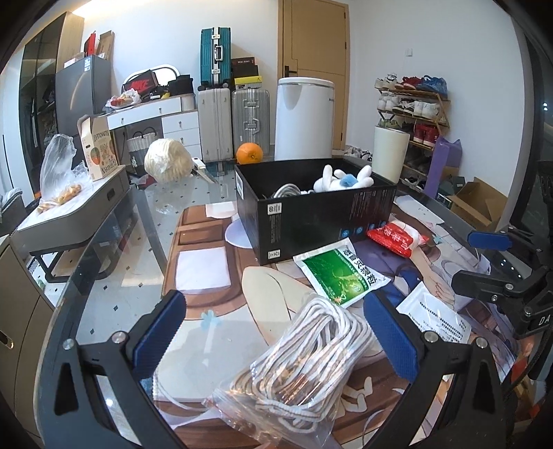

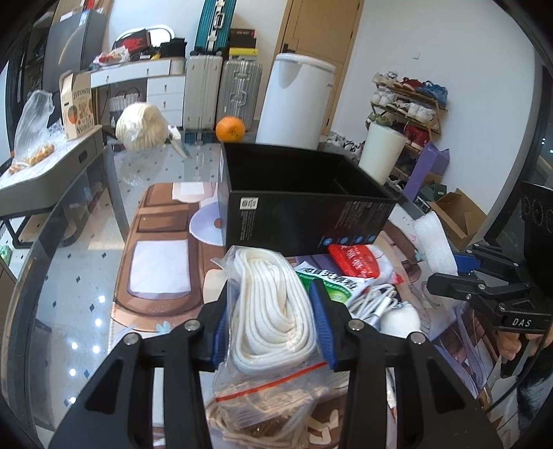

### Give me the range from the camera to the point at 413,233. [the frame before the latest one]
Approx. 23.2 cm

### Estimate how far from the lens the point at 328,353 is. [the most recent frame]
Approx. 7.3 cm

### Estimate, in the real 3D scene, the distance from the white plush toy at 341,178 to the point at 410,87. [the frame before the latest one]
Approx. 166.1 cm

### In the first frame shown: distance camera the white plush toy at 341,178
Approx. 22.8 cm

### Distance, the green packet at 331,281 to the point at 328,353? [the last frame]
Approx. 8.0 cm

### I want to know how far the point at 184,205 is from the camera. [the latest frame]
Approx. 24.1 cm

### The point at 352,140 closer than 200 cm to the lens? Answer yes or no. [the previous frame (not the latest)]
No

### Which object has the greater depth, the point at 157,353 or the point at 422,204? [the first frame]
The point at 422,204

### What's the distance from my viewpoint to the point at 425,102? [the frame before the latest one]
Approx. 109.0 cm

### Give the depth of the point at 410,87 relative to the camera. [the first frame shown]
Approx. 110.5 cm

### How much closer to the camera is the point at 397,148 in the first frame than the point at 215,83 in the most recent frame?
106.3 cm

